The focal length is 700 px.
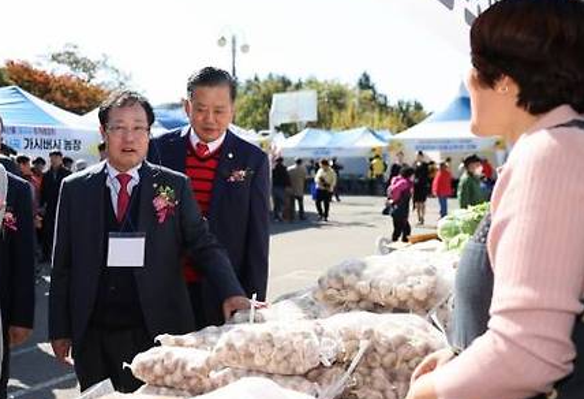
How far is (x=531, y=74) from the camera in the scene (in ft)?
4.01

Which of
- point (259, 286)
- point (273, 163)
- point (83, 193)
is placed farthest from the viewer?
point (273, 163)

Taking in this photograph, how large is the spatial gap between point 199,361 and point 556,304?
3.52 feet

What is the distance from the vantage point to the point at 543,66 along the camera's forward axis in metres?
1.22

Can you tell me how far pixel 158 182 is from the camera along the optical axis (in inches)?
110

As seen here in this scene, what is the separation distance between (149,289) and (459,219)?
4.93 ft

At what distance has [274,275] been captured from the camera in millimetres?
10176

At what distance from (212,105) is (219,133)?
161mm

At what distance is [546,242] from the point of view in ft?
3.44

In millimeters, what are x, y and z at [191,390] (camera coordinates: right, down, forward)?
(-271, 514, 1864)

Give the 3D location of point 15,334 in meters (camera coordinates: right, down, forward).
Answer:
(-1.07, 0.52, 2.65)

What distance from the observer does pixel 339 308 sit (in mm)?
2321

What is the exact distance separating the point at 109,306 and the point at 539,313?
2008 millimetres

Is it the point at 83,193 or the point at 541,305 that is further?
the point at 83,193

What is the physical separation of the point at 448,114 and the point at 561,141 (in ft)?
66.7

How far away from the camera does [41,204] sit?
10.9 metres

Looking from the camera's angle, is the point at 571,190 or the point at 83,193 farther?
the point at 83,193

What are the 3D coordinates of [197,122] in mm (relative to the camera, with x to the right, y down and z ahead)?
(-465, -376, 3420)

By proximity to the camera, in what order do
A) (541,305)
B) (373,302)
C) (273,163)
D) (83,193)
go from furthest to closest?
(273,163)
(83,193)
(373,302)
(541,305)

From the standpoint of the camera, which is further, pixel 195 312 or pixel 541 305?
pixel 195 312

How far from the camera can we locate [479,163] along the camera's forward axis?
38.2 ft

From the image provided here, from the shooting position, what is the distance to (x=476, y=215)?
3.36 m

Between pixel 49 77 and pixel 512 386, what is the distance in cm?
4693
